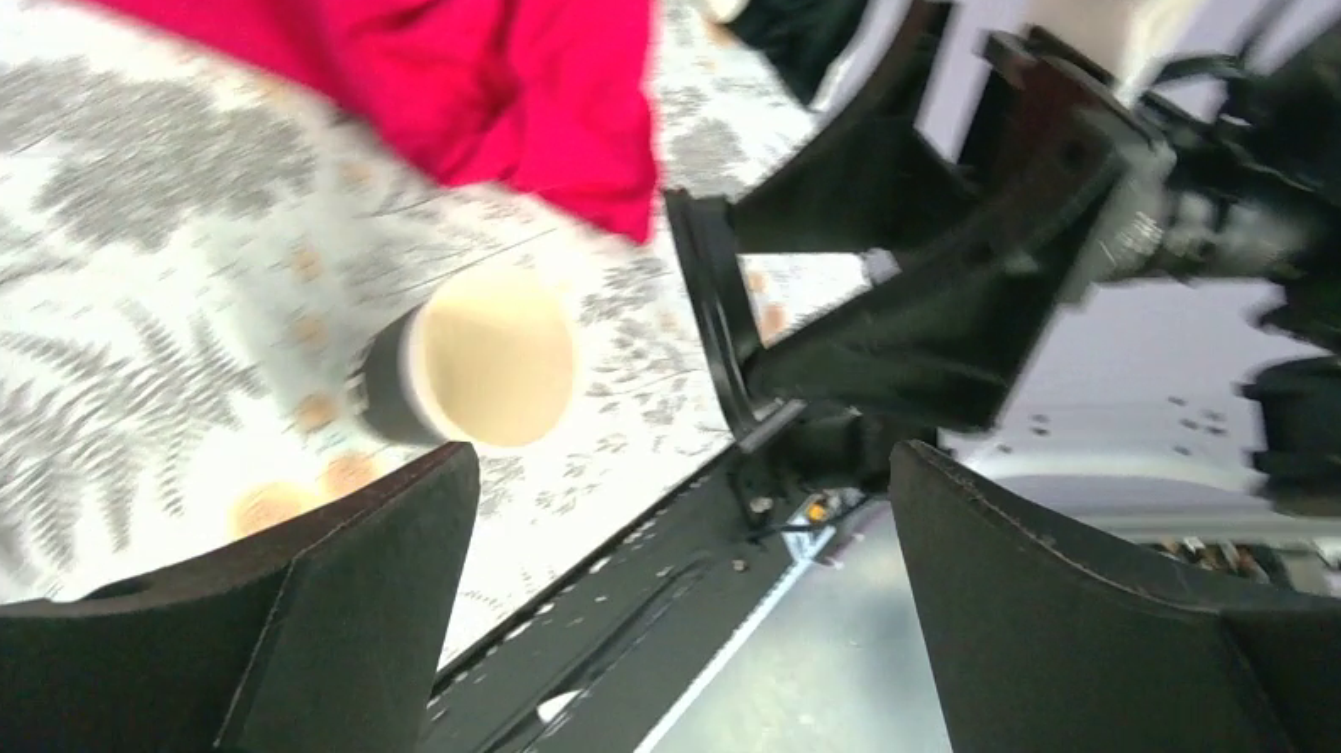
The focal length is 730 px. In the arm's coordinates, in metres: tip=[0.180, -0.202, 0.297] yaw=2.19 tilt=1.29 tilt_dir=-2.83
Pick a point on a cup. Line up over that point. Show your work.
Cup: pixel (463, 376)
Spot straight below the gripper: (246, 510)
Offset right in the image ~ 0.051 m
Offset up in the image ~ 0.057 m
Image right, in the arm's axes = (cos(yaw), sin(yaw)) = (cos(2.19), sin(2.19)) = (-0.580, 0.814)
Image up, in the arm's axes = (-sin(yaw), cos(yaw)) = (-0.814, -0.580)
Move = offset right * image right + offset up * image up = 0.051 * (-0.580, 0.814) + 0.057 * (-0.814, -0.580) = (-0.076, 0.008) m
New position = tip + move = (0.180, -0.202) + (-0.076, 0.008) = (0.104, -0.194) m
Length of the move = sqrt((-0.076)**2 + 0.008**2) = 0.076 m
Lined up already (within 0.02 m)? 0.076 >= 0.02, so no
